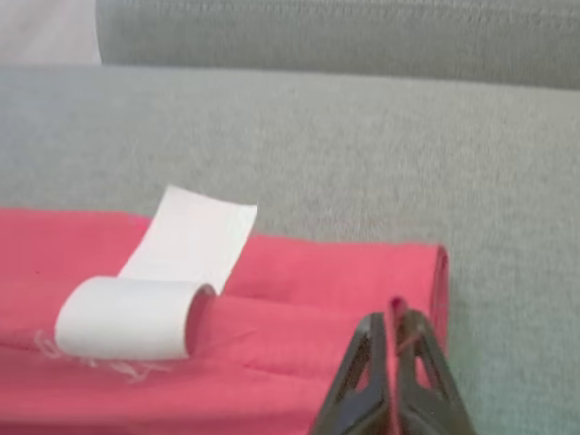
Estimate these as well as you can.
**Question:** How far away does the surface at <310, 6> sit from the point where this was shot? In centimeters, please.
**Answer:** About 38.6 cm

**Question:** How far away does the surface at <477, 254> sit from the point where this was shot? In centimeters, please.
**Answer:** About 17.8 cm

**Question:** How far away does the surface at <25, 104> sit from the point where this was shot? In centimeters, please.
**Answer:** About 30.2 cm

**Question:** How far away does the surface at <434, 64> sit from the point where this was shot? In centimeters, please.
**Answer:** About 36.6 cm

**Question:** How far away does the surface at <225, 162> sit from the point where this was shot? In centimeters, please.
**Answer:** About 23.6 cm

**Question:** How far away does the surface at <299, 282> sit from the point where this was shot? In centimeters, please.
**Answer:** About 16.0 cm

